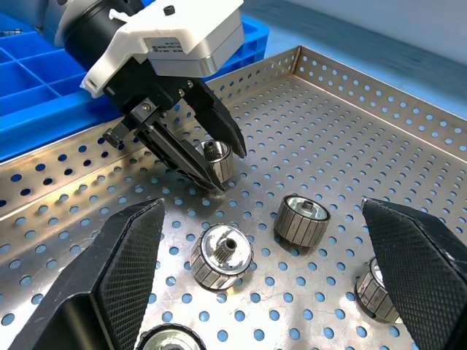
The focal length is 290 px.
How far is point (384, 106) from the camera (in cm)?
34.8
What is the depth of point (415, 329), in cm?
7.1
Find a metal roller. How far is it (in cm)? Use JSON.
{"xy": [302, 219], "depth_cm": 18.9}
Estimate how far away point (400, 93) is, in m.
0.332
